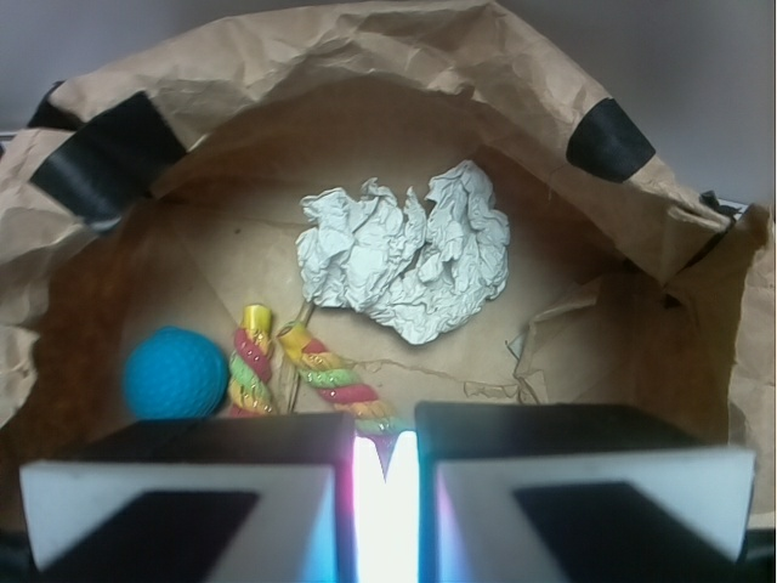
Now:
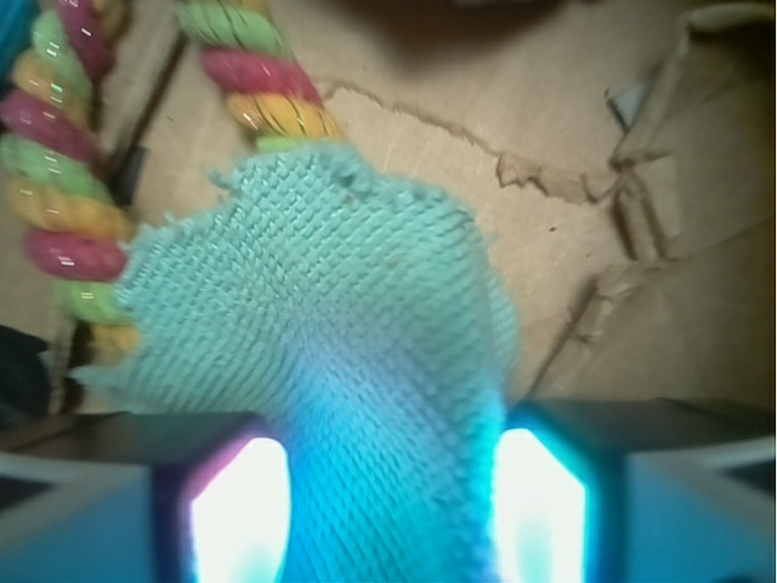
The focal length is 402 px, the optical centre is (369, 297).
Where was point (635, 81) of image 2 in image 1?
[518, 334]
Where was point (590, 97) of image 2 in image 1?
[499, 347]
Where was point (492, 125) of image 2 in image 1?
[457, 369]
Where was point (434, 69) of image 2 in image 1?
[426, 348]
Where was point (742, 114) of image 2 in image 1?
[572, 339]
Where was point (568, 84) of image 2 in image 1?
[488, 343]
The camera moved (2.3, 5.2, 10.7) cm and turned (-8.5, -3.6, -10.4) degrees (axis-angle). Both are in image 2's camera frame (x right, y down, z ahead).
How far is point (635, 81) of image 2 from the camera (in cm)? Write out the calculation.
Same point in image 1: (518, 334)
Lens distortion: too large to triangulate
Depth: about 8.4 cm
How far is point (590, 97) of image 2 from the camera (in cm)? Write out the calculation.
Same point in image 1: (499, 347)
Lens distortion: too large to triangulate
Depth: about 8.5 cm
